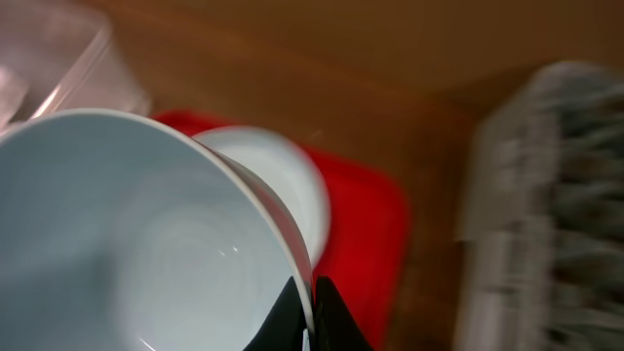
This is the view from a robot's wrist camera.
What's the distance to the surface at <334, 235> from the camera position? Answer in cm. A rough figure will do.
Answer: 31
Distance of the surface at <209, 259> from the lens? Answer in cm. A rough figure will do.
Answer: 14
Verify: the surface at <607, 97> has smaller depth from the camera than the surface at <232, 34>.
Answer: yes
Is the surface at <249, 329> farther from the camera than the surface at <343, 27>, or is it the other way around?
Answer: surface at <343, 27>
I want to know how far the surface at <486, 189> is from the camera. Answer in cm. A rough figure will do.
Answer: 32
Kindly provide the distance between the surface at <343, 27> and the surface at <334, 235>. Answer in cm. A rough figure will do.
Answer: 24
